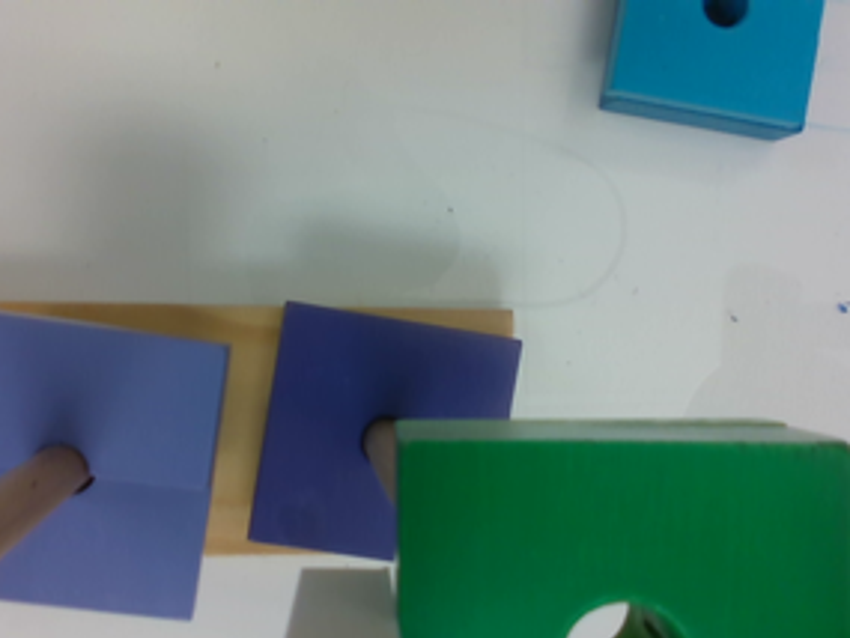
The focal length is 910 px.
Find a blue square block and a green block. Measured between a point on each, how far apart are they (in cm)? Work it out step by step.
Blue square block: pixel (711, 61), depth ≈ 30.9 cm
Green block: pixel (672, 538), depth ≈ 10.8 cm
Offset across the image ≈ 14.3 cm
Depth offset = 30.9 − 10.8 = 20.1 cm
Total distance = √(offset across the image² + depth offset²) = √(14.3² + 20.1²) = 24.7 cm
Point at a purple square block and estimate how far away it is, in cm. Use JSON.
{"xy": [320, 424], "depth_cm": 29.1}
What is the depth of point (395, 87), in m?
0.325
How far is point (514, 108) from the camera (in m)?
0.329
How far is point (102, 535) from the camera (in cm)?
24.2
